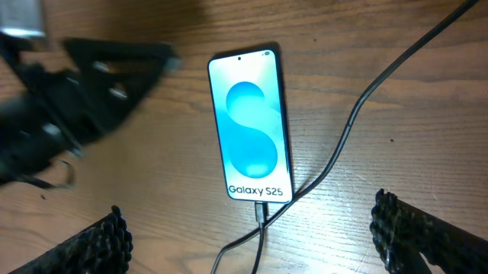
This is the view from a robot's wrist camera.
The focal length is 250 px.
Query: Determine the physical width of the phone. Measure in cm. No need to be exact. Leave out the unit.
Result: 8
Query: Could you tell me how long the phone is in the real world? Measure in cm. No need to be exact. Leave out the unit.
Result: 16
